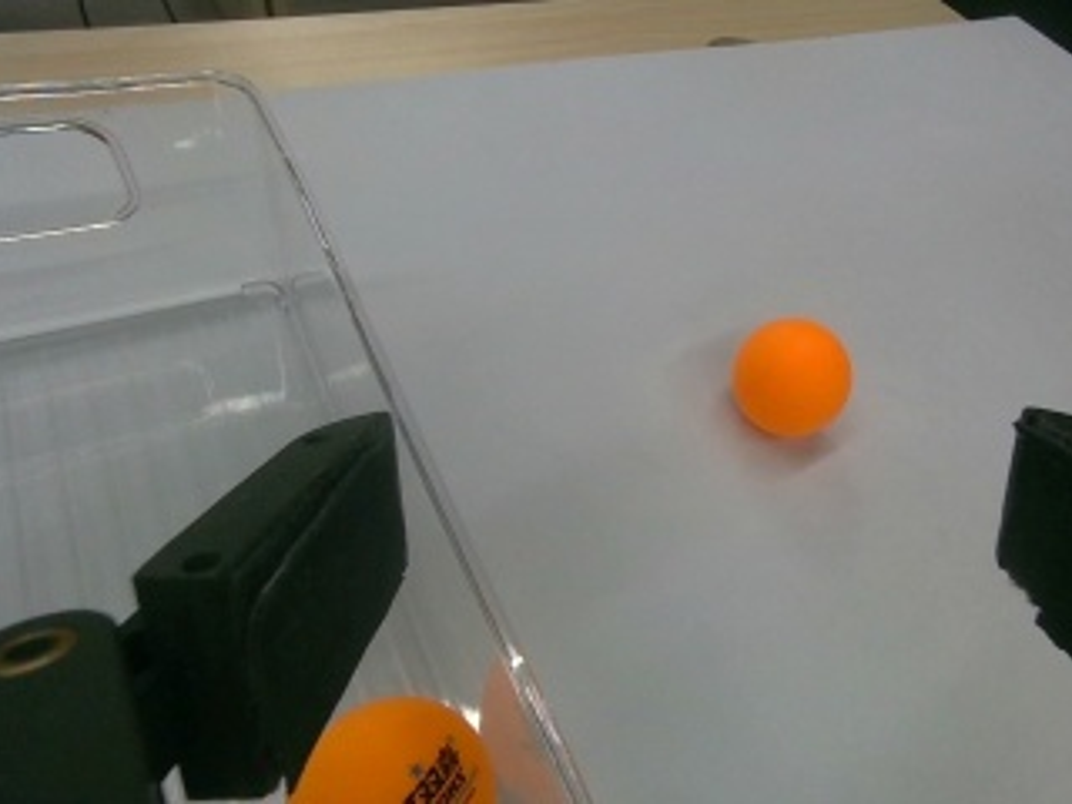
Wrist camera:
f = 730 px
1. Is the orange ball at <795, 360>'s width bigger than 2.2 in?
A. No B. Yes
A.
